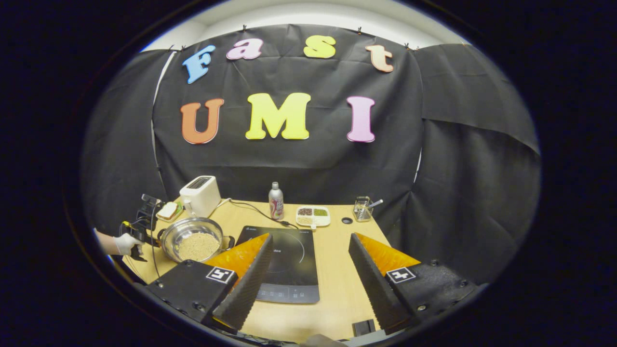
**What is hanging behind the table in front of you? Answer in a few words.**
Black fabric with colourful letters on it

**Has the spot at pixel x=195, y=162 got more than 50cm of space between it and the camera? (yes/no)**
Yes

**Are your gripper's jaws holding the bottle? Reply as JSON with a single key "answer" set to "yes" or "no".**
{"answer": "no"}

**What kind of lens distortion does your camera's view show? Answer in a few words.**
Fisheye, with dark rounded edges

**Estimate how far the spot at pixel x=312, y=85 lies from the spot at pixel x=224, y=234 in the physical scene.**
Roughly 93.8cm

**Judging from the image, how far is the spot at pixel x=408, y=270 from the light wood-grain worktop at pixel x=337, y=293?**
Roughly 40.6cm

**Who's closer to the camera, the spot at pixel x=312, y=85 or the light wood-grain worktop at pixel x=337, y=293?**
The light wood-grain worktop at pixel x=337, y=293

